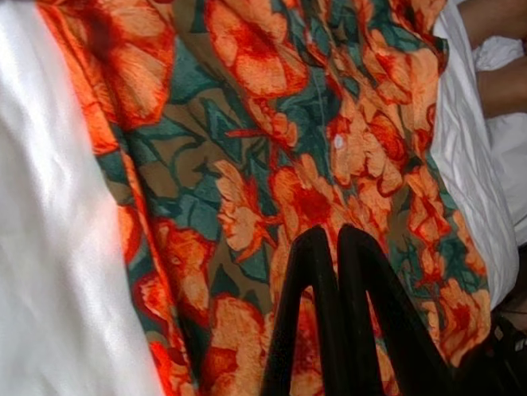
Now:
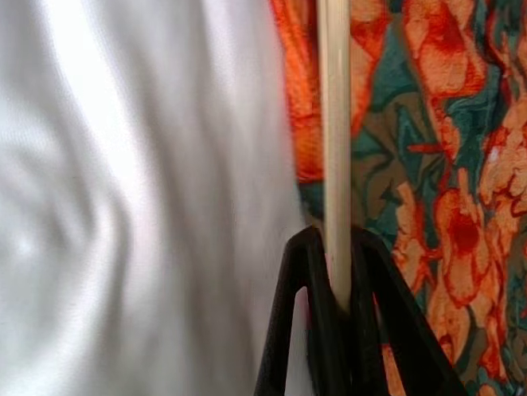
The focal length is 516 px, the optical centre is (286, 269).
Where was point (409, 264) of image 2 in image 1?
[240, 227]
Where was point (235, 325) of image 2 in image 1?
[41, 266]
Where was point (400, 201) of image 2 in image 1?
[219, 174]
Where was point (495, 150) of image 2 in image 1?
[339, 137]
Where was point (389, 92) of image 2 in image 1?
[191, 89]
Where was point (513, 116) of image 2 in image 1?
[352, 107]
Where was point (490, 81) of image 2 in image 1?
[315, 80]
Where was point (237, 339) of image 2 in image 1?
[46, 277]
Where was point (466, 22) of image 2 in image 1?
[283, 37]
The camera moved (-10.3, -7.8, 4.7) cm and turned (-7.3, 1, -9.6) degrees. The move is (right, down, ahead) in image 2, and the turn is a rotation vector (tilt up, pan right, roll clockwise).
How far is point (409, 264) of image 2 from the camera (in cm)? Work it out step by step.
In image 1: (240, 227)
Lens distortion: small
With the camera's turn undone = (240, 227) rotated by (7.3, -1, 9.6) degrees = (243, 152)
Disparity in x = 243 − 409 = -166 px
Pixels from centre = 243 − 286 = -43 px
Depth = (focal length × move right − pixels from centre × move ahead) / disparity = (516 × (-10.3) − (-43) × 4.7) / (-166) = (-5314.8 − (-202.1)) / (-166) = -5112.7 / (-166) = 30.8 cm
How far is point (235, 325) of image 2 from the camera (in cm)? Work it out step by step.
In image 1: (41, 266)
Lens distortion: small
With the camera's turn undone = (41, 266) rotated by (7.3, -1, 9.6) degrees = (36, 157)
Disparity in x = 36 − 235 = -199 px
Pixels from centre = 36 − 286 = -250 px
Depth = (focal length × move right − pixels from centre × move ahead) / disparity = (516 × (-10.3) − (-250) × 4.7) / (-199) = (-5314.8 − (-1175)) / (-199) = -4139.8 / (-199) = 20.8 cm
